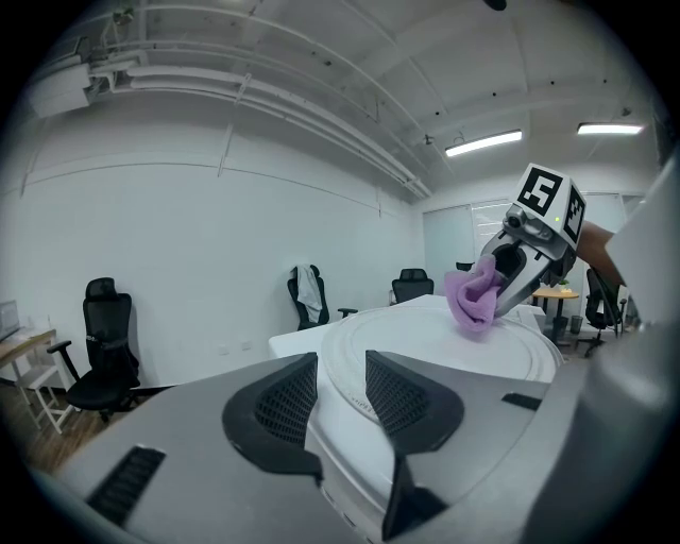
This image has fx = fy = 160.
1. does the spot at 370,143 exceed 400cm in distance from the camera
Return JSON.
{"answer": false}
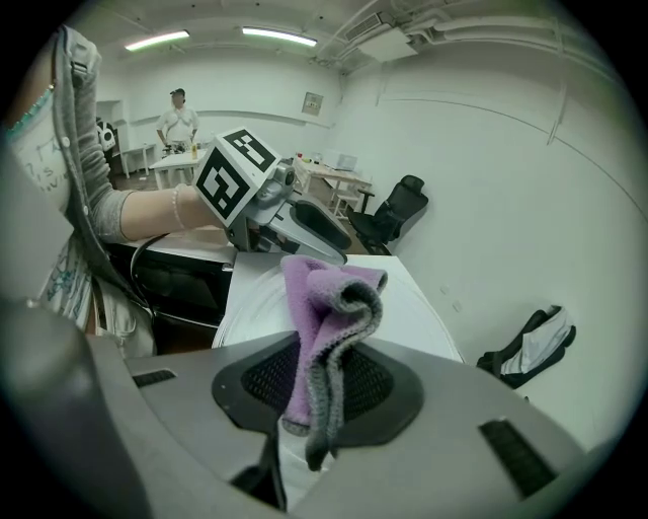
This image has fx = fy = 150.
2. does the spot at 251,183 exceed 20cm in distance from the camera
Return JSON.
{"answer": false}
